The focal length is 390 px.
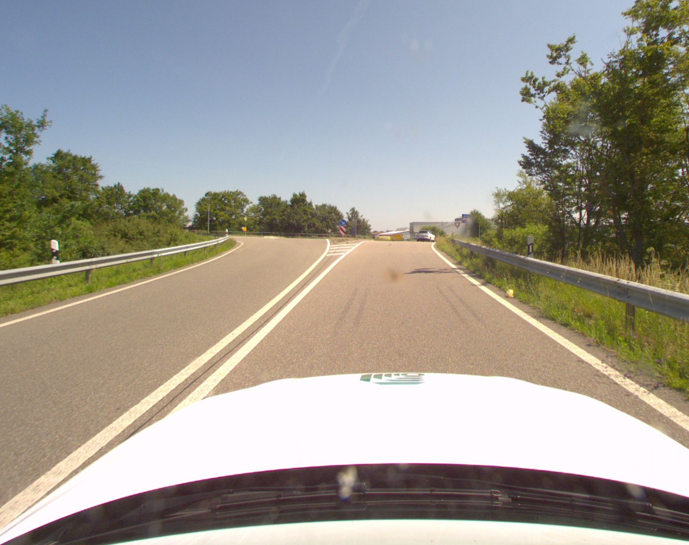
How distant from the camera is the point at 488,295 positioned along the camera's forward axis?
8.17 m

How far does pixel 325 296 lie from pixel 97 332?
12.8 ft

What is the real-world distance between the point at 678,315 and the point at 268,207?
74.5 meters

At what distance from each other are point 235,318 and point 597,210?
1421 centimetres

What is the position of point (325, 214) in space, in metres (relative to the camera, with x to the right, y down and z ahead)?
(-3.38, -10.97, 75.27)

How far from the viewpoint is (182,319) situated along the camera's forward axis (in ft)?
23.3

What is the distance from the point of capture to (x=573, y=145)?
53.8 feet

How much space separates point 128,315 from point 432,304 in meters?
5.44

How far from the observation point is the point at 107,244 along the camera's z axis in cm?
1968

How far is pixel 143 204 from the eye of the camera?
245 ft

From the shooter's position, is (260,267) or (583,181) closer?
(260,267)

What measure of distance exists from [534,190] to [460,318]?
76.1ft

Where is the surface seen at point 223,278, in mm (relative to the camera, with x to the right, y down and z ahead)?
(-3552, 113, 12435)

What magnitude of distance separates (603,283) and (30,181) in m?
17.2

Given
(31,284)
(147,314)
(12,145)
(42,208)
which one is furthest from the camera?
(42,208)

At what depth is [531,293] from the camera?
7.67 m

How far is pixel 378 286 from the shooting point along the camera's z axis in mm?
9706

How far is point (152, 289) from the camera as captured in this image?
10671mm

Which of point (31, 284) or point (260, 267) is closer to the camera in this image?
point (31, 284)

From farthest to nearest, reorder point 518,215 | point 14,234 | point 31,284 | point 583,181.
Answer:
point 518,215, point 583,181, point 14,234, point 31,284

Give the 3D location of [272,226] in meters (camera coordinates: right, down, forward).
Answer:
(-13.01, -8.70, 74.46)

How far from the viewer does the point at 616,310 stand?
5.50m

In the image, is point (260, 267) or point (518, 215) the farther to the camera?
point (518, 215)
